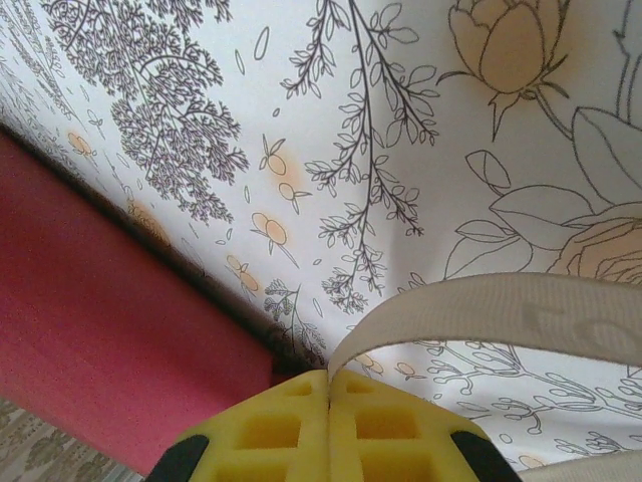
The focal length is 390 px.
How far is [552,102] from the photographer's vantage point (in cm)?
6.3

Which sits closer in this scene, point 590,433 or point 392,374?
point 590,433

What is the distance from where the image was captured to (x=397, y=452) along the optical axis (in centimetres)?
5.8

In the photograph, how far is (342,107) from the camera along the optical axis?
87mm

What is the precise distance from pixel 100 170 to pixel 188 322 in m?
0.087

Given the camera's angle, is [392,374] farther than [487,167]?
Yes

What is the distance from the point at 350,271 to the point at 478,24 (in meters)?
0.080

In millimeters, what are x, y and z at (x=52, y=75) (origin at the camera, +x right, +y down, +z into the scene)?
(-109, -66, 155)

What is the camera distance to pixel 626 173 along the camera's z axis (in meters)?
0.063

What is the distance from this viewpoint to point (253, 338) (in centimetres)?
21.0

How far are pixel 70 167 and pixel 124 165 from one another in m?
0.065

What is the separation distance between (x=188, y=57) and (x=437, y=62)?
69mm

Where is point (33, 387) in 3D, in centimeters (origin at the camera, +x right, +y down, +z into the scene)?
(-12.5, 6.3, 16.7)

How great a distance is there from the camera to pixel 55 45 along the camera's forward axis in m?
0.140

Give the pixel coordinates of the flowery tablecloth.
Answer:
[351,151]

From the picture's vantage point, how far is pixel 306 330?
174 mm

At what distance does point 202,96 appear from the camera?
112 mm

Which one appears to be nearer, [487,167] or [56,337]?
[487,167]
